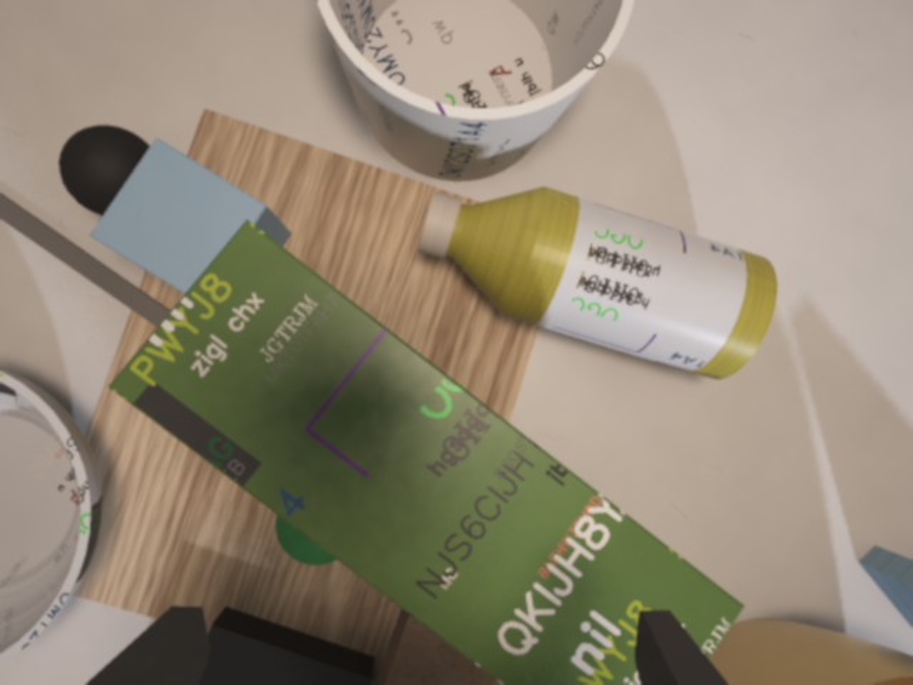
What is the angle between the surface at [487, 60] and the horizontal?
0 degrees
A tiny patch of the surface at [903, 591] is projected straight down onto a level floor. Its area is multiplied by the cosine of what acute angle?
90 degrees
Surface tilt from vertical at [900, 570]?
0 degrees
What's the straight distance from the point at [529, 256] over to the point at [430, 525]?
5 inches
